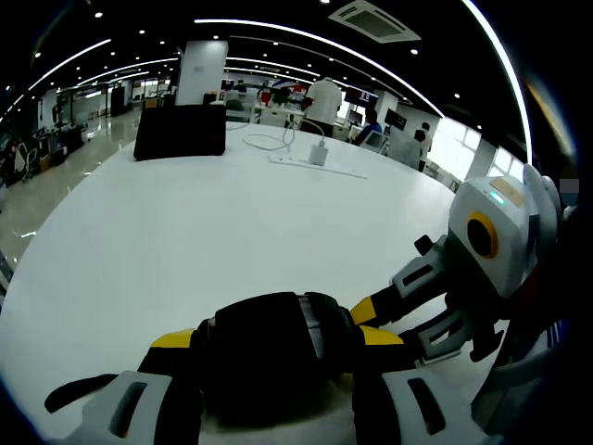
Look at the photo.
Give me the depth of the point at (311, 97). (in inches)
About 84.2 in
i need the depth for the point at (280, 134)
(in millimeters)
About 682 mm
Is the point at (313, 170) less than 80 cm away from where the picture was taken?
Yes
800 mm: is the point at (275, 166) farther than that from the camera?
No
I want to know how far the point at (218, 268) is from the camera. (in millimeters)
About 182 mm
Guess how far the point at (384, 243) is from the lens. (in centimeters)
About 27.7 cm
